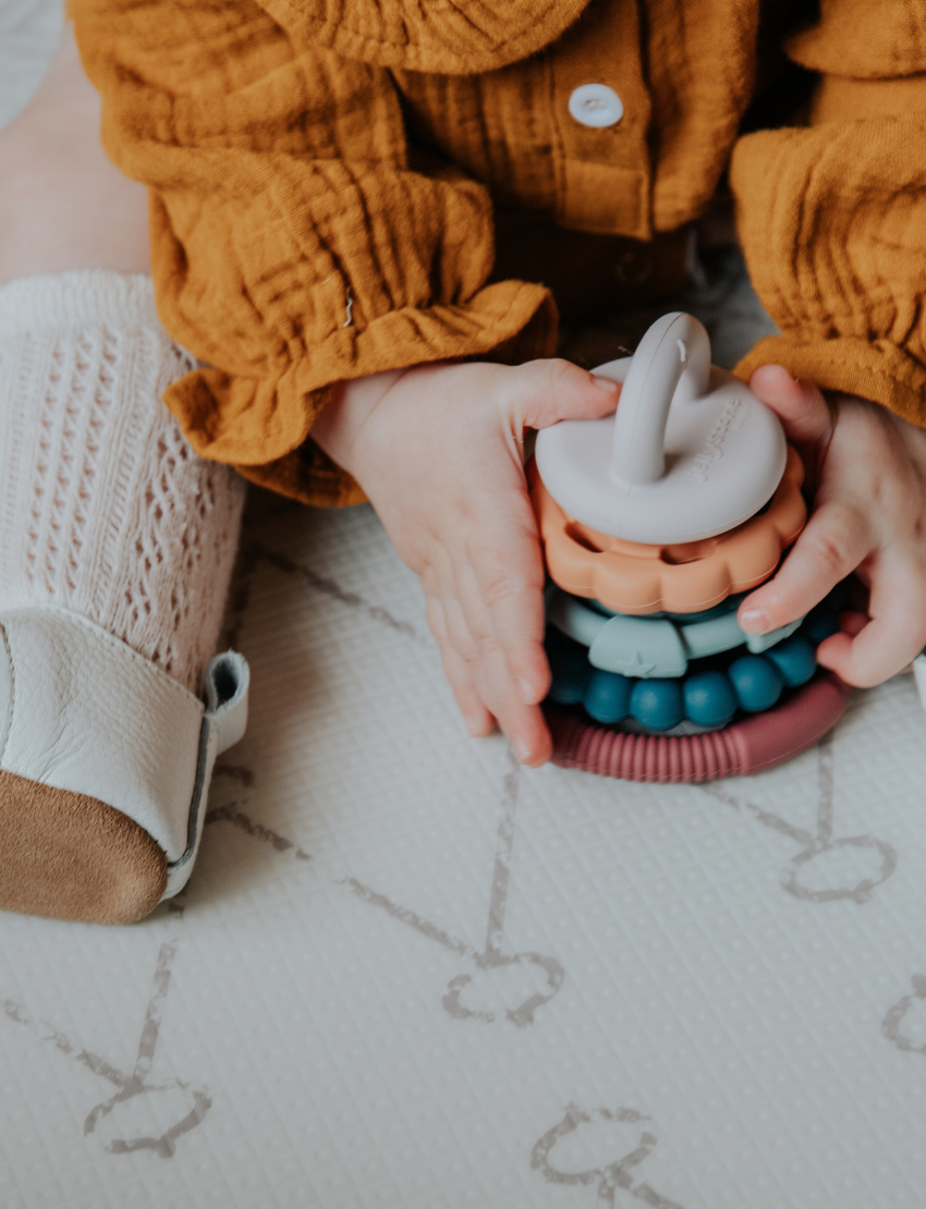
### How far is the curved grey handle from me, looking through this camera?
39.9 cm.

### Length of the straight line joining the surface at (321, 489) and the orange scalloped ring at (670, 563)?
14.2 cm.

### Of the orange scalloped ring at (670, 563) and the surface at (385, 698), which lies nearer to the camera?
The orange scalloped ring at (670, 563).

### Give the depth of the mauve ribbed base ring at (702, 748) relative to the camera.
46.5 cm.

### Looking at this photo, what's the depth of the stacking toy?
42.2 cm.

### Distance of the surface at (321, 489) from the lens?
52.5 cm.

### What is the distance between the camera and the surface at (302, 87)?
46.3 cm.

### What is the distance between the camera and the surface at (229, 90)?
46.8 cm.

